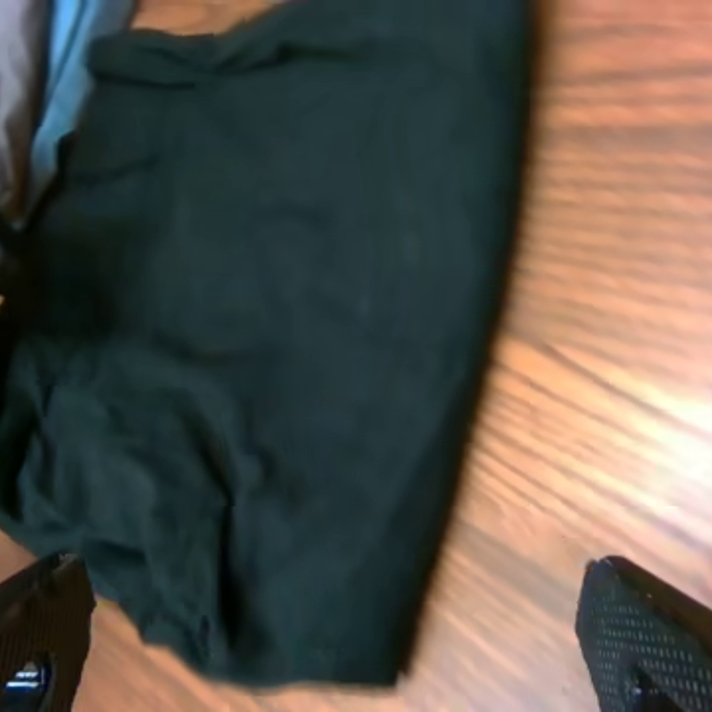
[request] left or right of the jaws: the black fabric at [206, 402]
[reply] Left.
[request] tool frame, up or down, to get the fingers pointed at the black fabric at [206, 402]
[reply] Down.
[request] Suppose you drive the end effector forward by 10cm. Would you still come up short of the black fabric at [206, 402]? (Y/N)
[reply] Y.
